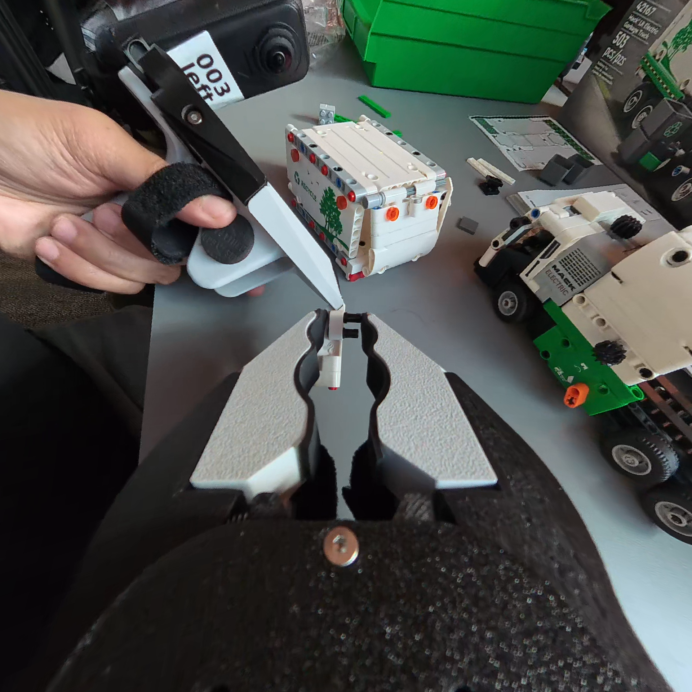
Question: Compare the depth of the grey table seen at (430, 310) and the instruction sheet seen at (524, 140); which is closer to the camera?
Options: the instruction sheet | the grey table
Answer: the grey table

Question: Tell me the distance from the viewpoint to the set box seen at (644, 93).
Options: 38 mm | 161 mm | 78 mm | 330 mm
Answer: 330 mm

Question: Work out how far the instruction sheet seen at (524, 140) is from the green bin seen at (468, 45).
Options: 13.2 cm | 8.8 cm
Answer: 13.2 cm

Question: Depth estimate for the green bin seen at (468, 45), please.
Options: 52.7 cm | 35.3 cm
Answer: 35.3 cm

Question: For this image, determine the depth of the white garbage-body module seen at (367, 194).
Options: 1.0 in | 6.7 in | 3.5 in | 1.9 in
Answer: 6.7 in

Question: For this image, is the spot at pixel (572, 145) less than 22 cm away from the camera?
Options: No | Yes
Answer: No

